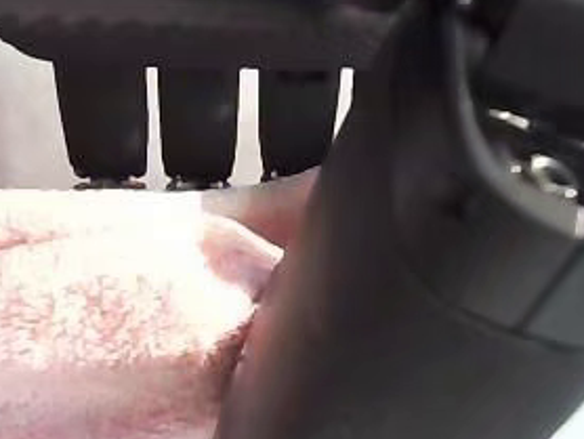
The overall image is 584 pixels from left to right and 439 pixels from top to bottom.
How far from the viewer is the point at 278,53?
3.55 inches

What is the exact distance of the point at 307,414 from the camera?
7.6cm

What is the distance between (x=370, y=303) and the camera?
6.3 centimetres

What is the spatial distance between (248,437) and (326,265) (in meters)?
0.035

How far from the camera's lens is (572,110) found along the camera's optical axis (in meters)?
0.058

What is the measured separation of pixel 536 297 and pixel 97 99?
2.86 inches

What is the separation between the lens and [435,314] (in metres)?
0.059

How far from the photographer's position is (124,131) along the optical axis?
102 mm

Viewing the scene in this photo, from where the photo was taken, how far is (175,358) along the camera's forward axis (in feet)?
0.288

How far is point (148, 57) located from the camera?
0.093 m

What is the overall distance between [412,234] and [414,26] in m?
0.019

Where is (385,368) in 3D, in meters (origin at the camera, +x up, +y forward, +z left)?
(-0.016, 0.066, -0.010)

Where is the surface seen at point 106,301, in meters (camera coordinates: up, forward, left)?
(-0.012, 0.087, 0.026)

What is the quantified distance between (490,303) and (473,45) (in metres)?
0.023

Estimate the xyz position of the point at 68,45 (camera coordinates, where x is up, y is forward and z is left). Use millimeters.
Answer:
(24, 86, 31)

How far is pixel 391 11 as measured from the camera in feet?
0.211
